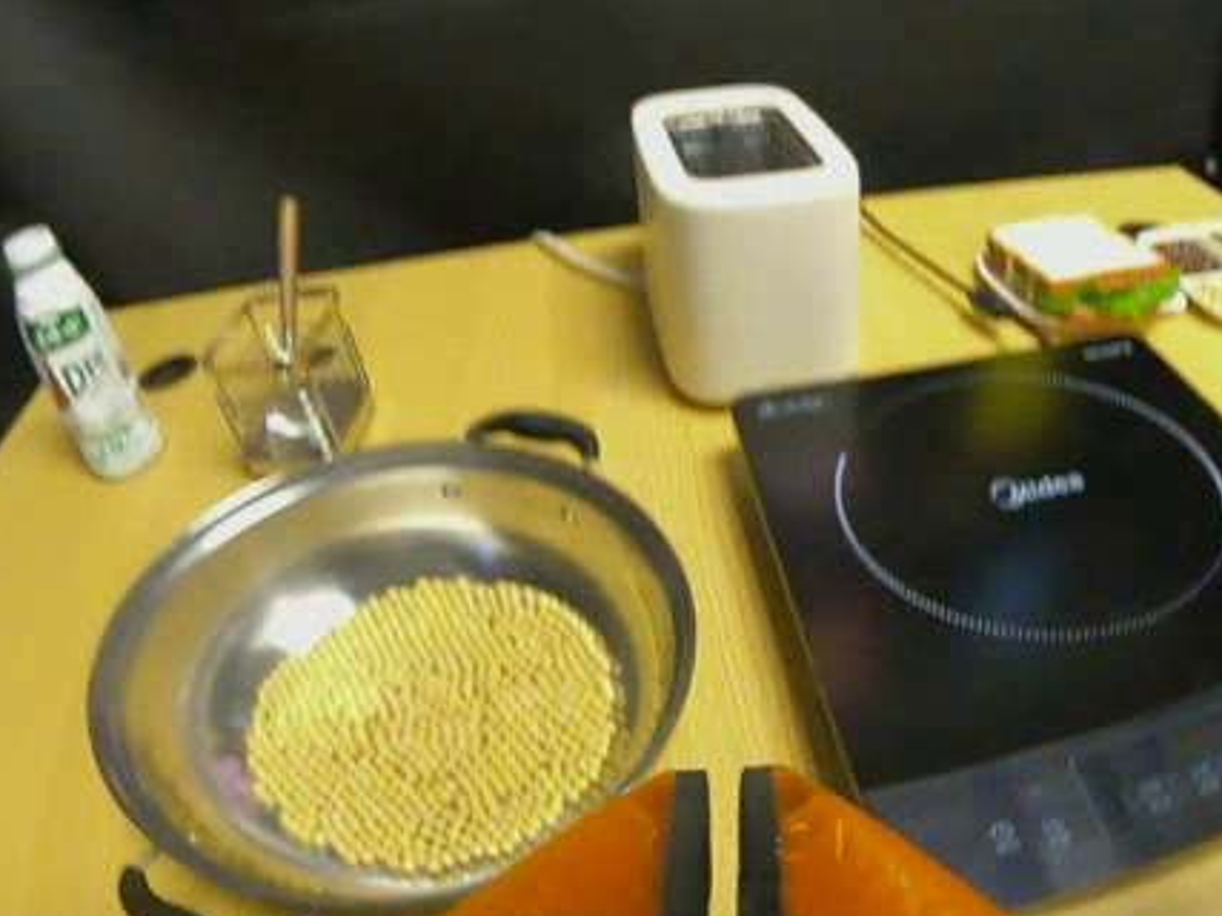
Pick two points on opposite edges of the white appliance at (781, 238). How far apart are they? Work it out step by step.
Real span ≈ 12.6 cm
Edges: (646, 251), (856, 231)
Span in pixels = √((856 - 646)² + (251 - 231)²) = 211 px
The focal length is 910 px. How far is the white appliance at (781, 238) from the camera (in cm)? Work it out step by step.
Depth = focal length · real span / span in pixels = 910 · 12.6 / 211 = 54.3 cm
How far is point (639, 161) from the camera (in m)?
0.59
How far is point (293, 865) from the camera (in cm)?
29.9
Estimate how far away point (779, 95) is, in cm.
68.1
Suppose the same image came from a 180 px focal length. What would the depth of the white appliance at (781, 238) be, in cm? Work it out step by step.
Depth = focal length · real span / span in pixels = 180 · 12.6 / 211 = 10.7 cm
